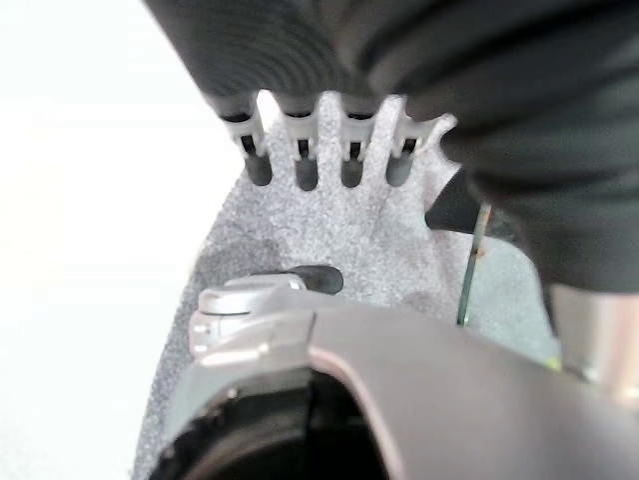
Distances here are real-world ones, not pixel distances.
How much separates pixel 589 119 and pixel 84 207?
75.0 centimetres

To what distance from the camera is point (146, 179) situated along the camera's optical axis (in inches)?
24.48

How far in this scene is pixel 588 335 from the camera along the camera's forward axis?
7.2 centimetres

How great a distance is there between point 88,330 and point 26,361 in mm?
114

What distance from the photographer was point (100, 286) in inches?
23.32

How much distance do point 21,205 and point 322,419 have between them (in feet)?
2.550

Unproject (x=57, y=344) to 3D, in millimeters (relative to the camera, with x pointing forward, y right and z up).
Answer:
(574, -491, -153)

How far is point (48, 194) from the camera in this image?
591mm

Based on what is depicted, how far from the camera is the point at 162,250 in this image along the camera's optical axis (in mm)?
615

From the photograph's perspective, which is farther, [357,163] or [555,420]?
[357,163]

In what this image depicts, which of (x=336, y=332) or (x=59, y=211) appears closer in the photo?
(x=336, y=332)

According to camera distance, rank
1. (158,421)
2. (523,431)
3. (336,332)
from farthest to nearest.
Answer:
(158,421), (336,332), (523,431)

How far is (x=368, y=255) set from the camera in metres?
0.684

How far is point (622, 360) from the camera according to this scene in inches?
3.42

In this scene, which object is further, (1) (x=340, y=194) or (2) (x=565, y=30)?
(1) (x=340, y=194)

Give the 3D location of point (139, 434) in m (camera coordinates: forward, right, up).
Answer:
(0.581, -0.344, -0.320)

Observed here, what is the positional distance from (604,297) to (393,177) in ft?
0.544

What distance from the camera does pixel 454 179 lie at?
0.599 metres

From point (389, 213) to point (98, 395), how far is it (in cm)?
67.4

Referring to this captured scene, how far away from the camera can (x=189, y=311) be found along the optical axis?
61.1 cm

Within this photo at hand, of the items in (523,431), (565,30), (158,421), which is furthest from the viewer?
(158,421)

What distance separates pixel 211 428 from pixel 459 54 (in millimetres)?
86

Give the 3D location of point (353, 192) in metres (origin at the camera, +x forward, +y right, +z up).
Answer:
(0.690, 0.062, 0.151)
